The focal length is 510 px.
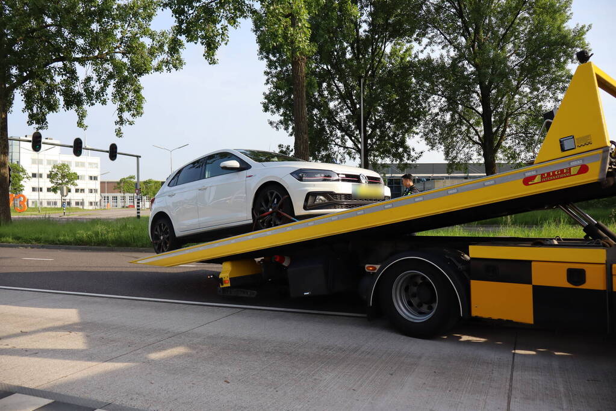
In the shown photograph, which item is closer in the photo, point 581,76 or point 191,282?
point 581,76

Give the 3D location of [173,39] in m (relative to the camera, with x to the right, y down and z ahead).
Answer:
(-4.51, -5.56, 17.12)

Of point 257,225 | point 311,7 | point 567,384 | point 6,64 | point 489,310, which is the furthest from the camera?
point 6,64

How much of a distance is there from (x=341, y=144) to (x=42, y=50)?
1695cm

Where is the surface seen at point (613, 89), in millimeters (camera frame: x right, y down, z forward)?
(2685, -1022, 4500)

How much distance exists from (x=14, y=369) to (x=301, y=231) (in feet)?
9.59

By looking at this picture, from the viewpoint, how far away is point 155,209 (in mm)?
8711

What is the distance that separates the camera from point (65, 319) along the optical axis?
6.00 metres

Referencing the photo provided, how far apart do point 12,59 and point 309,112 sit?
629 inches

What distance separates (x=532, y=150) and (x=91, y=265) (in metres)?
22.3

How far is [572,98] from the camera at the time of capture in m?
4.05

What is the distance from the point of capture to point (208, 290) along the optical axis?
26.6 ft

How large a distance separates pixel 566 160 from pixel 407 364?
206 centimetres

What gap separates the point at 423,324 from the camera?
490 centimetres

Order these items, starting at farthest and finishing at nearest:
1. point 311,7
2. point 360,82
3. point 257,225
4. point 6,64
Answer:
point 360,82, point 6,64, point 311,7, point 257,225

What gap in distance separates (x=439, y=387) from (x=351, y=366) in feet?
2.59

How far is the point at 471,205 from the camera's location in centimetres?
445

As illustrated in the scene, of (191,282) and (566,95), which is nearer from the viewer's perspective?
(566,95)

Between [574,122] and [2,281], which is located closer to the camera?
[574,122]

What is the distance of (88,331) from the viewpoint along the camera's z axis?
5414mm

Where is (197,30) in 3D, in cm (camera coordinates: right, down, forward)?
(-345, -546, 1600)

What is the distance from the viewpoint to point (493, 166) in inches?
1041

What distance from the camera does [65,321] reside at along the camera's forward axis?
5938 mm
